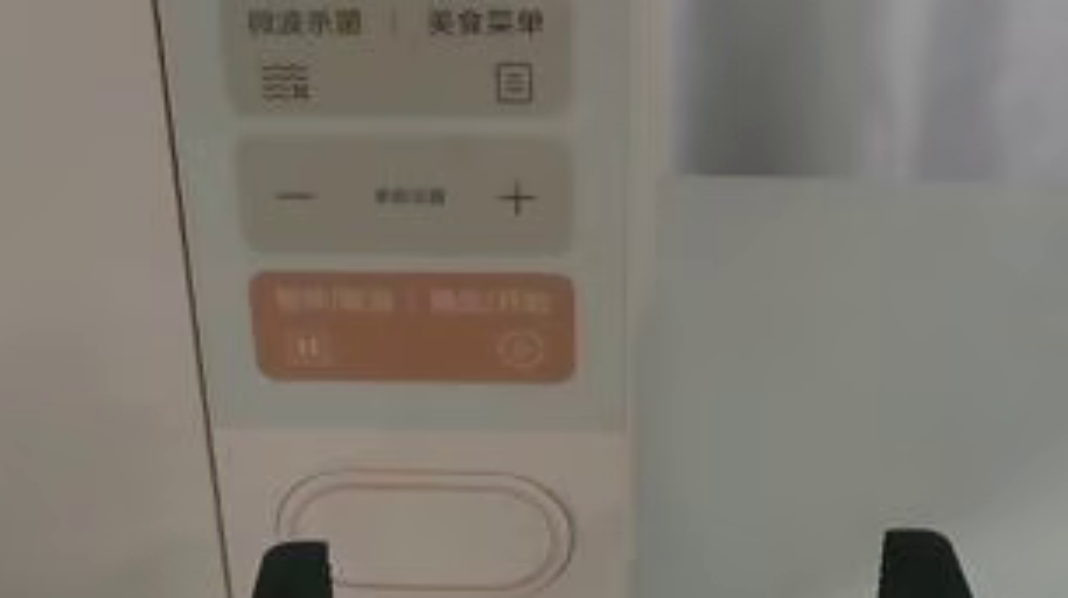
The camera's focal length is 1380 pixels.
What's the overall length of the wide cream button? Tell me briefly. Somewhere around 5.7 cm.
